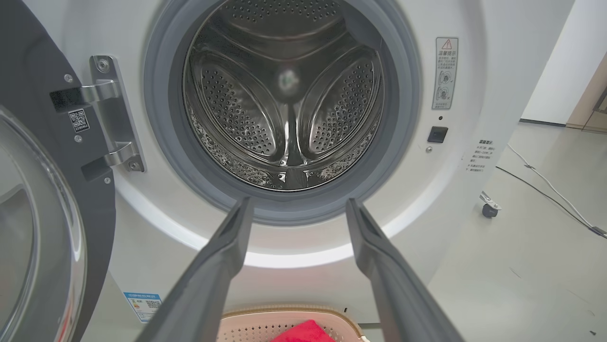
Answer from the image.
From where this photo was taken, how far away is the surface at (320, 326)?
about 0.432 m
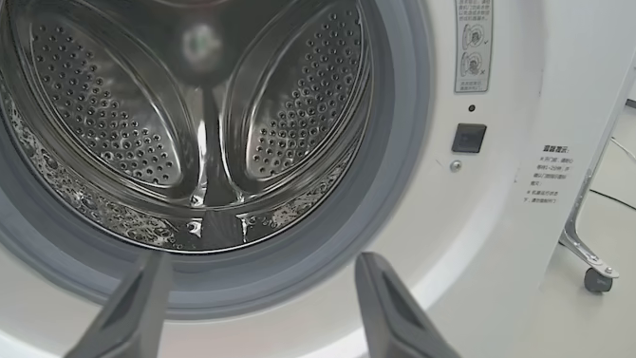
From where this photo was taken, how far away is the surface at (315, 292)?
about 0.397 m
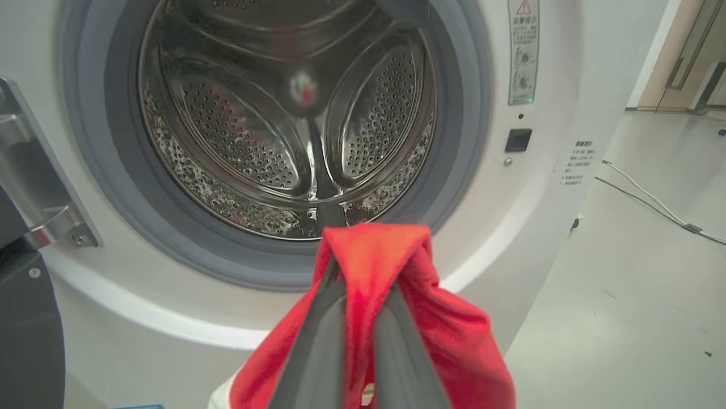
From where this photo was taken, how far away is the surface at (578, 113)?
about 0.236 m
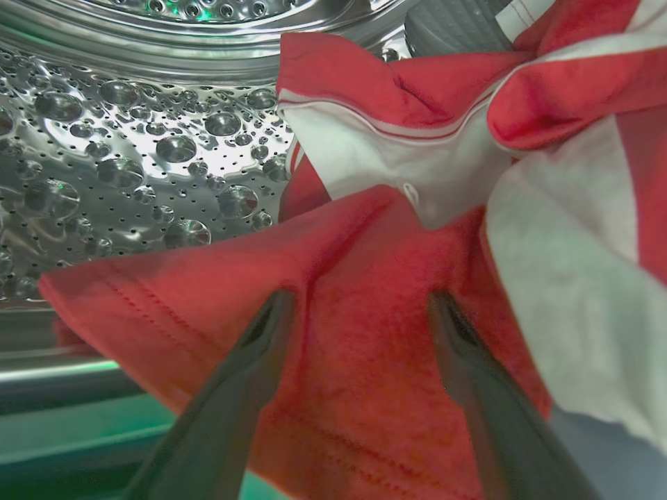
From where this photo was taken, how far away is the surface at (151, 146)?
about 0.243 m
